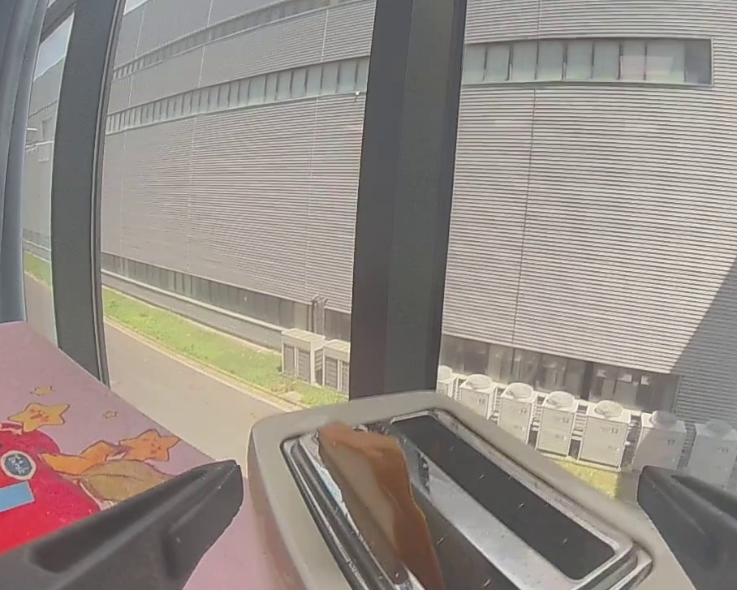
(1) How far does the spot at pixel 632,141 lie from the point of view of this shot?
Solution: 462 mm
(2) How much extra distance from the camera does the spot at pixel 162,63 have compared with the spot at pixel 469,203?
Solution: 484 mm
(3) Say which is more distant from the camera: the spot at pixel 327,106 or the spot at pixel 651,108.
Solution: the spot at pixel 327,106
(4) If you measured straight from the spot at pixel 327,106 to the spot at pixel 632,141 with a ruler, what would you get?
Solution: 550 mm
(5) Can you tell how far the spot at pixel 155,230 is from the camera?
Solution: 1200 mm
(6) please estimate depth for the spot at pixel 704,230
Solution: 426 mm
